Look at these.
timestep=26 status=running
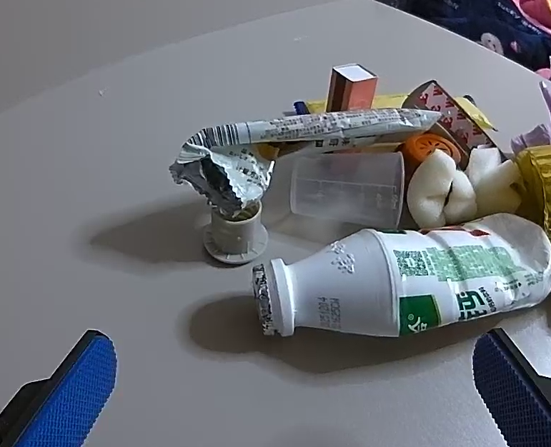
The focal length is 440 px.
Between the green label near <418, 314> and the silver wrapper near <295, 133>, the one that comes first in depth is the green label.
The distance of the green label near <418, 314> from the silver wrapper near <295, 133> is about 101 mm.
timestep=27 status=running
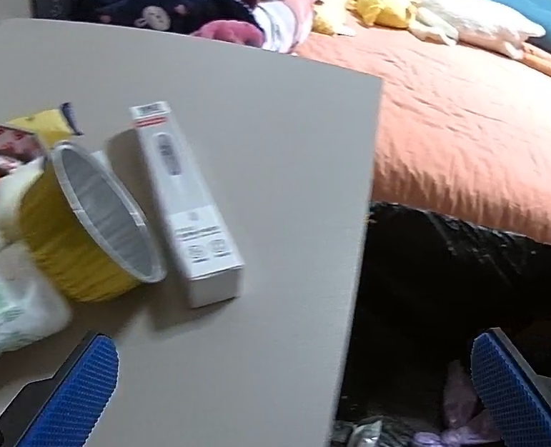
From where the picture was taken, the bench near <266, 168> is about 309 mm away.
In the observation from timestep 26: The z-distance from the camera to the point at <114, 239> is 224 mm.
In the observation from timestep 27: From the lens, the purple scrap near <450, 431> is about 452 mm away.
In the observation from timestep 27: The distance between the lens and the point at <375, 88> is 423 mm.
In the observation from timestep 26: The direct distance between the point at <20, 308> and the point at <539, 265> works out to 248 mm.
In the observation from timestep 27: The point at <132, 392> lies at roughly 185 mm from the camera.
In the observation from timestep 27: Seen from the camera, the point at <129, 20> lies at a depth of 566 mm.
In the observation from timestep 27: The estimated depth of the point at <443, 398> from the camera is 487 mm.
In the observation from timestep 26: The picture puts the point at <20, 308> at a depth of 189 mm.
